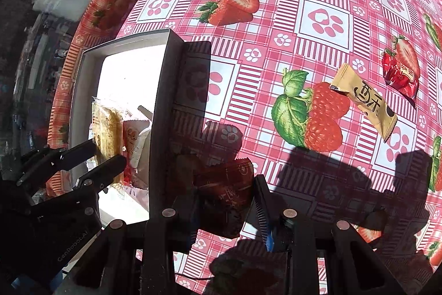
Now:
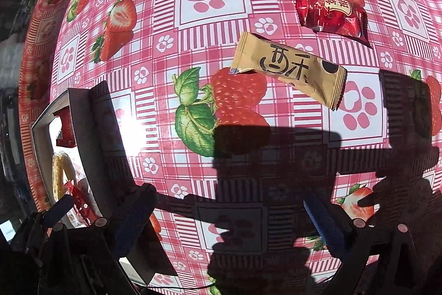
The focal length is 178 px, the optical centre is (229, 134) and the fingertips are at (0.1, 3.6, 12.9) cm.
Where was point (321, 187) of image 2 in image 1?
[359, 198]
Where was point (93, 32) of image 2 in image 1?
out of view
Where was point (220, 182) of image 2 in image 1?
[291, 169]
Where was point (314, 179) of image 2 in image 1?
[356, 190]
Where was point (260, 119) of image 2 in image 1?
[338, 130]
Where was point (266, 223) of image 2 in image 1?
[310, 217]
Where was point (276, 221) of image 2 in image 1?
[318, 217]
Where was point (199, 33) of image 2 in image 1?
[313, 48]
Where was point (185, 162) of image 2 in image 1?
[268, 142]
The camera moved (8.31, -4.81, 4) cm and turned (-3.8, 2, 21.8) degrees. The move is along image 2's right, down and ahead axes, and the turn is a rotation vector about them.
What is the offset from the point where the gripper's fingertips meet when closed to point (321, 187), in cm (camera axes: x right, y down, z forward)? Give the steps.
In image 1: (359, 198)
Lens distortion: too large to triangulate
Depth ≈ 13.5 cm
Right of the camera ≈ 8.0 cm
Down from the camera ≈ 4.6 cm
Offset = (right, down, depth) - fingertips = (8.0, 4.6, 13.5) - (0.1, 3.6, 12.9) = (7.9, 1.0, 0.6) cm
Is that point where the fingertips would close? no
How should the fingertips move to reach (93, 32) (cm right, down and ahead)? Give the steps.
In image 1: out of view, so can't triangulate
Depth ≈ 15.5 cm
Right of the camera ≈ -18.2 cm
Down from the camera ≈ -13.7 cm
Offset = (right, down, depth) - fingertips = (-18.2, -13.7, 15.5) - (0.1, 3.6, 12.9) = (-18.3, -17.3, 2.6) cm
Is that point where the fingertips would close? no
